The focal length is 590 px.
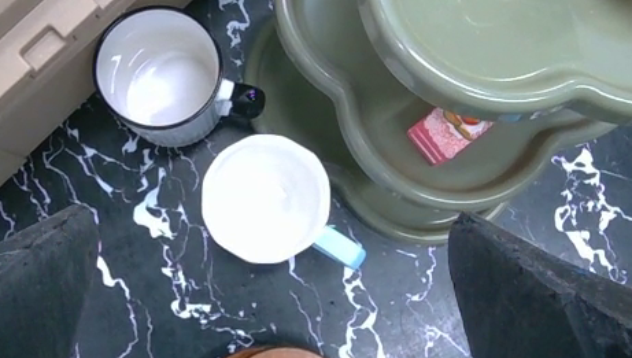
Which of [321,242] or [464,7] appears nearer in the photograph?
[464,7]

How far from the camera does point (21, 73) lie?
300mm

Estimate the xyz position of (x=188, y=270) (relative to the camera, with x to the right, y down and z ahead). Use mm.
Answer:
(-104, 74, 480)

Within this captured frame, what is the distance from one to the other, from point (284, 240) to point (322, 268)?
0.395 feet

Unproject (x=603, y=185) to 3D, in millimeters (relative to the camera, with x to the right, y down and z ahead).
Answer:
(246, 5, 523)

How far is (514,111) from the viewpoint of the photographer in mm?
251

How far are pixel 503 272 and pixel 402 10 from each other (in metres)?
0.163

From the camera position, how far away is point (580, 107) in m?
0.263

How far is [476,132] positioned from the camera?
1.108 ft

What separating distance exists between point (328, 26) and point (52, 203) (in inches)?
10.73

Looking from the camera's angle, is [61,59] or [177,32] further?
[177,32]

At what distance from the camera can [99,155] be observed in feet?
1.577

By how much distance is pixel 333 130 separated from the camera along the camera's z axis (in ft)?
1.622

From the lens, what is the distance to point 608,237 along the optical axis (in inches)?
20.42

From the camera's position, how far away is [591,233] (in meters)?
0.518

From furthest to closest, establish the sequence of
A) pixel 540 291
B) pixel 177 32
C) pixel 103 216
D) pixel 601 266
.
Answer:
1. pixel 601 266
2. pixel 103 216
3. pixel 177 32
4. pixel 540 291

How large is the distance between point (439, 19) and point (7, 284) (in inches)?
8.25

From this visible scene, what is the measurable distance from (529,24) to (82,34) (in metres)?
0.233

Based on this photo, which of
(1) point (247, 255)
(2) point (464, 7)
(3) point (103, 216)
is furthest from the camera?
(3) point (103, 216)

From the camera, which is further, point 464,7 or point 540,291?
point 464,7

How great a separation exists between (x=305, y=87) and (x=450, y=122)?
187 mm

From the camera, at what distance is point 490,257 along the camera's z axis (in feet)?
0.407

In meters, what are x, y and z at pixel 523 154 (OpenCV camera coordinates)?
(0.128, -0.016, 0.375)
